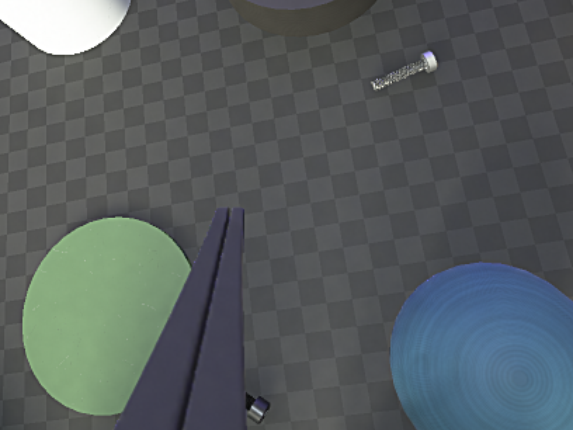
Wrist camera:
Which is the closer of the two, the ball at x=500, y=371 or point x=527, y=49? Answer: the ball at x=500, y=371
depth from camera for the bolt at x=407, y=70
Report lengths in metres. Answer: 0.215 m
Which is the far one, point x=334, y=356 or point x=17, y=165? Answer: point x=17, y=165
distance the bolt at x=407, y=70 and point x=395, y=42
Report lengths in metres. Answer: 0.020 m
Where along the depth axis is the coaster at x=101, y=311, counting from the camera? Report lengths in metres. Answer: 0.224 m
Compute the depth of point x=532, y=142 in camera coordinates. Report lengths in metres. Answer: 0.207 m
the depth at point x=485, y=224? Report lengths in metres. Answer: 0.205 m
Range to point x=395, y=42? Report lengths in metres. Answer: 0.225 m
